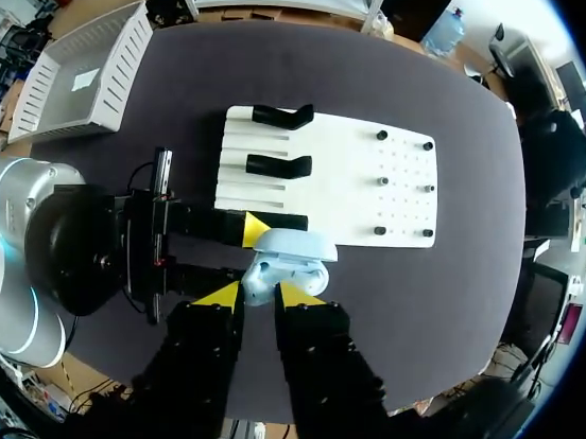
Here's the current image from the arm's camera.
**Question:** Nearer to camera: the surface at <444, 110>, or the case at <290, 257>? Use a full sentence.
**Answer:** For the surface at <444, 110> versus the case at <290, 257>, closer to the camera is the case at <290, 257>.

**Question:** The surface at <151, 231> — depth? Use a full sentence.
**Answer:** The camera is separated from the surface at <151, 231> by 12.2 centimeters.

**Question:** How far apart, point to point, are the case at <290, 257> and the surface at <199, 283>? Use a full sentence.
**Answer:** Taking depth into account, the case at <290, 257> and the surface at <199, 283> are 6.9 centimeters apart.

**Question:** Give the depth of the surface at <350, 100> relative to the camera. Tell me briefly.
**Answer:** The depth at the surface at <350, 100> is 26.9 centimeters.

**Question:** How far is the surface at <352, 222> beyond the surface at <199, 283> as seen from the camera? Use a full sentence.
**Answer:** The surface at <352, 222> is more remote from the camera than the surface at <199, 283> by 12.1 centimeters.

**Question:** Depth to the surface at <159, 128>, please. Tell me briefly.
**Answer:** The surface at <159, 128> is at a depth of 24.6 centimeters.

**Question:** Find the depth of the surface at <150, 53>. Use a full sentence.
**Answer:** Along the camera's viewing axis, the surface at <150, 53> is 24.0 centimeters out.

